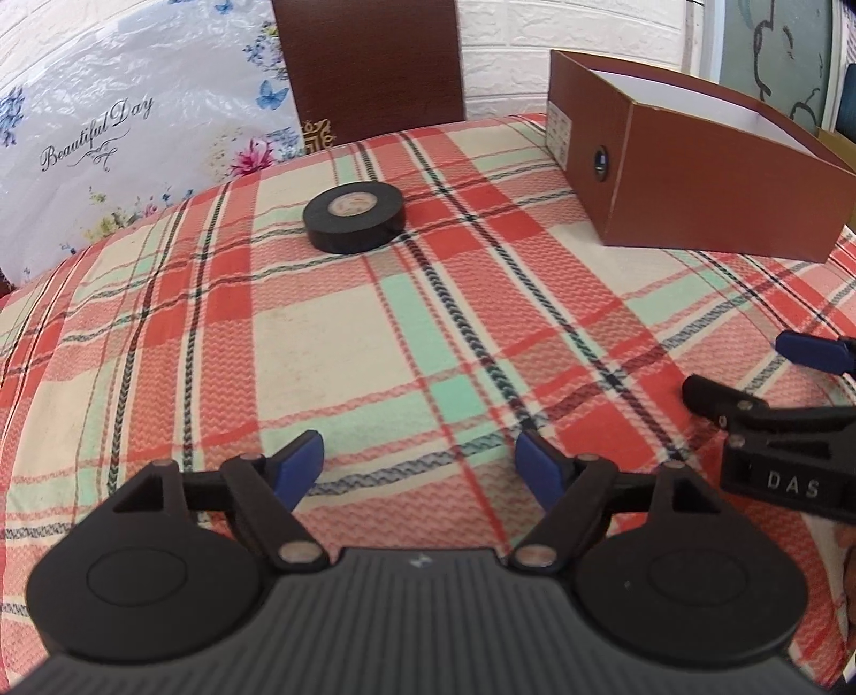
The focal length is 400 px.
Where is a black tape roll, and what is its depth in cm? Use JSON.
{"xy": [352, 218], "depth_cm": 26.0}
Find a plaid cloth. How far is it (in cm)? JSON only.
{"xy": [200, 336], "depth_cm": 21.3}
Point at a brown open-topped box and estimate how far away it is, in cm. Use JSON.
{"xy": [670, 160], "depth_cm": 18.2}
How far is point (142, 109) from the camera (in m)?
0.30
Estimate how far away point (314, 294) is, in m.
0.23
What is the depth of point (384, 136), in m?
0.40
